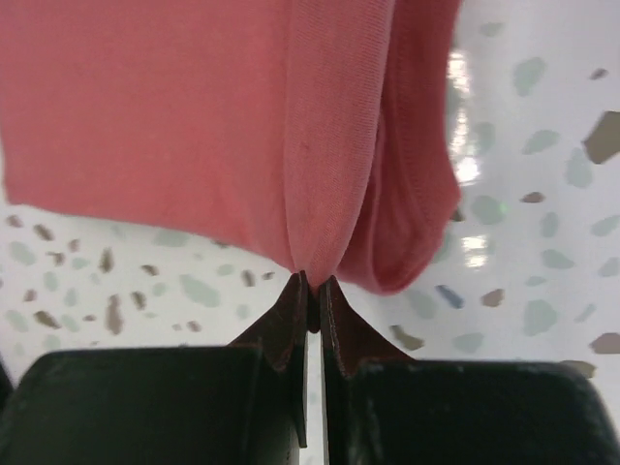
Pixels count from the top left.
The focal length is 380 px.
Looking through the camera, the spot at 226,174 is about 190 millimeters away.
Of the spot at 404,16 and the spot at 85,320, the more remote from the camera is the spot at 85,320.
When the spot at 506,143 and the spot at 484,307 are compared by distance to the camera, the closer is the spot at 506,143.
Comparing the spot at 24,347 and the spot at 94,270, the smaller distance from the camera belongs to the spot at 94,270.
In the real scene, the spot at 85,320 and the spot at 94,270 are separated by 41 millimeters, point to point.
